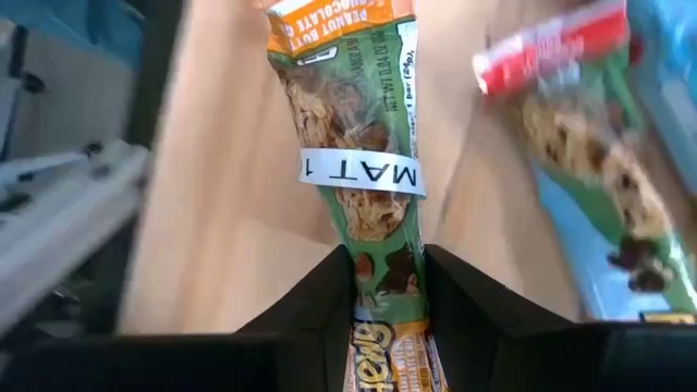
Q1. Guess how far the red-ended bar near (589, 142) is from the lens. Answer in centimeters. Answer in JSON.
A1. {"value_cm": 9.6}

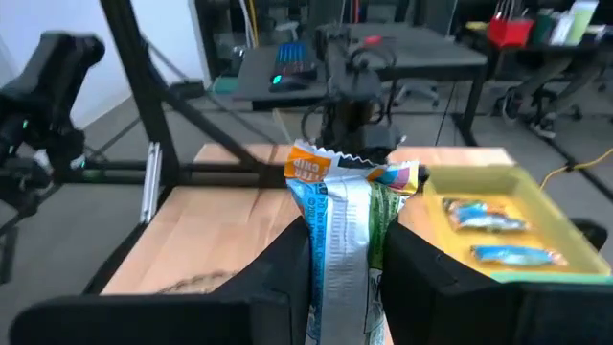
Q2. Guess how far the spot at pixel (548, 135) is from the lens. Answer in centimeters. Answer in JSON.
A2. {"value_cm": 242.1}

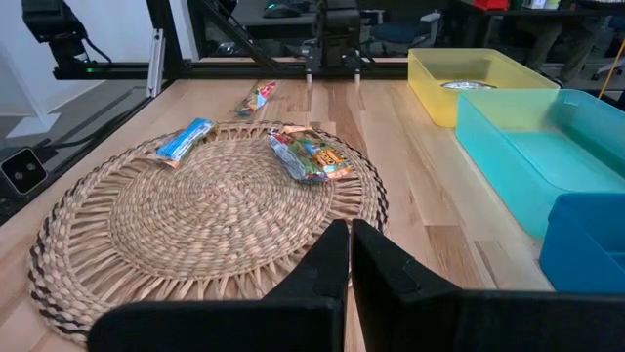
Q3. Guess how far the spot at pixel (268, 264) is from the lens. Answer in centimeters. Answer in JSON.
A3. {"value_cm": 27.8}

